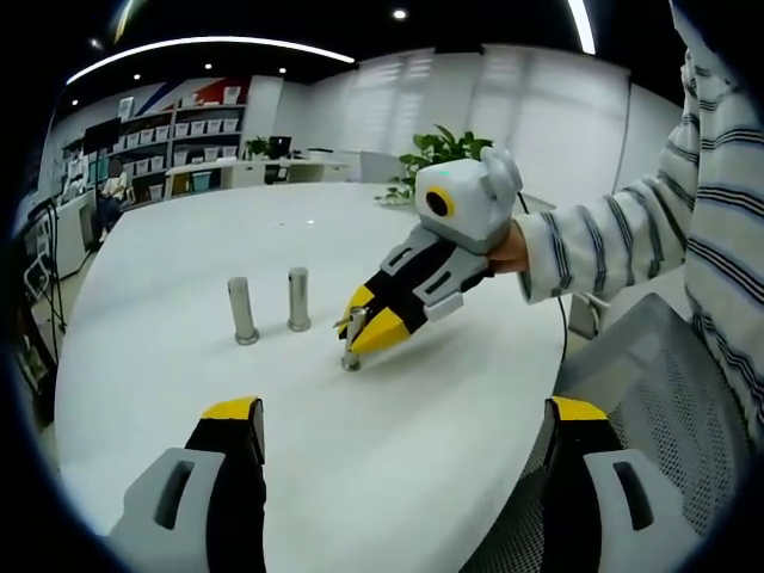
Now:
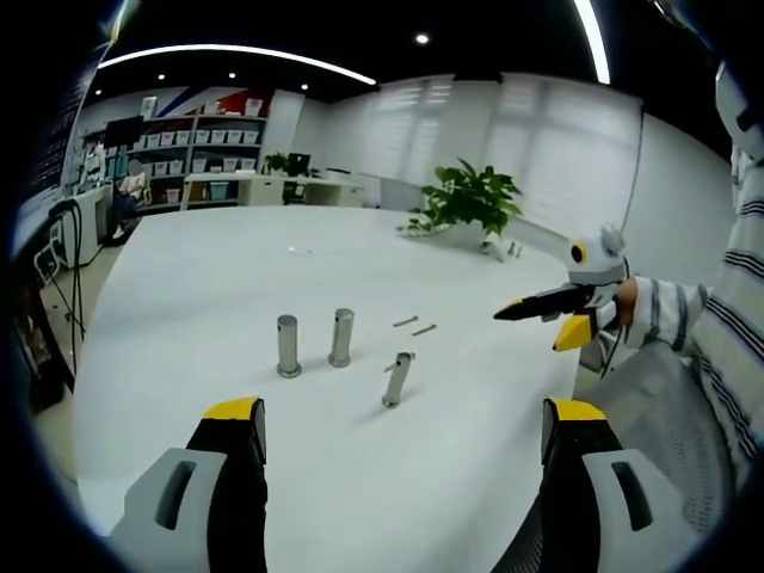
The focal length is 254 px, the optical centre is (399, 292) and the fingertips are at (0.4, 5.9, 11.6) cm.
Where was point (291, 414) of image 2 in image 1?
[251, 383]
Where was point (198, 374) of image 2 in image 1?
[163, 349]
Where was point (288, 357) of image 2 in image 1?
[243, 323]
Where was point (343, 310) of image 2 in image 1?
[297, 269]
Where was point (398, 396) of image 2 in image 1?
[358, 358]
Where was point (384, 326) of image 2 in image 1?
[351, 288]
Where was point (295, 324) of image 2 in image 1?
[246, 286]
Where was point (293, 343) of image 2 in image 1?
[247, 308]
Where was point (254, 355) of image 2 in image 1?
[216, 325]
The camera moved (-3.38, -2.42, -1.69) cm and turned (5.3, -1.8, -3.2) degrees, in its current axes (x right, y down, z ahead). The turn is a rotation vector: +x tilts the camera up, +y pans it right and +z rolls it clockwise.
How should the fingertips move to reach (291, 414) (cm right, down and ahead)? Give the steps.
Same point in image 1: (251, 383)
Lens distortion: too large to triangulate
Depth: about 19.4 cm
Right of the camera: about -9.6 cm
Down from the camera: about 11.0 cm
From the fingertips = (right, down, depth) - fingertips = (-9.6, 11.0, 19.4) - (0.4, 5.9, 11.6) = (-10.0, 5.1, 7.8) cm
Between the fingers? no
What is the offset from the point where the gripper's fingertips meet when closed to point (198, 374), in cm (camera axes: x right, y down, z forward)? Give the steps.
Same point in image 1: (163, 349)
Lens distortion: too large to triangulate
Depth: about 18.9 cm
Right of the camera: about -20.5 cm
Down from the camera: about 8.4 cm
From the fingertips = (right, down, depth) - fingertips = (-20.5, 8.4, 18.9) - (0.4, 5.9, 11.6) = (-20.9, 2.5, 7.3) cm
Between the fingers? no
